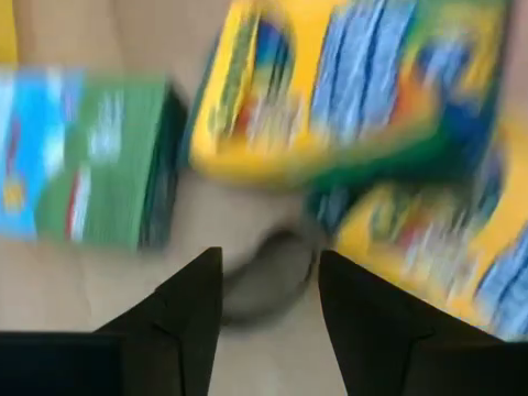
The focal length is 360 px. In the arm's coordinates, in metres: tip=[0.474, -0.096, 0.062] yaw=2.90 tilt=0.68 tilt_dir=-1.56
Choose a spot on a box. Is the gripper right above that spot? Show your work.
Box: at (47, 142)
Going straight down, the gripper lands at: (280, 276)
Error right in the image ~ -0.094 m
Error up in the image ~ 0.055 m
Image right, in the arm's axes = (cos(yaw), sin(yaw)) = (cos(2.90), sin(2.90)) = (-0.971, 0.239)
Image up, in the arm's axes = (-sin(yaw), cos(yaw)) = (-0.239, -0.971)
Move = error right * image right + error up * image up = -0.094 * (-0.971, 0.239) + 0.055 * (-0.239, -0.971) = (0.078, -0.076) m
Goal = tip + move = (0.474, -0.096) + (0.078, -0.076) = (0.552, -0.172) m
Distance to move = sqrt(0.078**2 + (-0.076)**2) = 0.109 m
Lined up (within 0.02 m)? 0.109 >= 0.02, so no
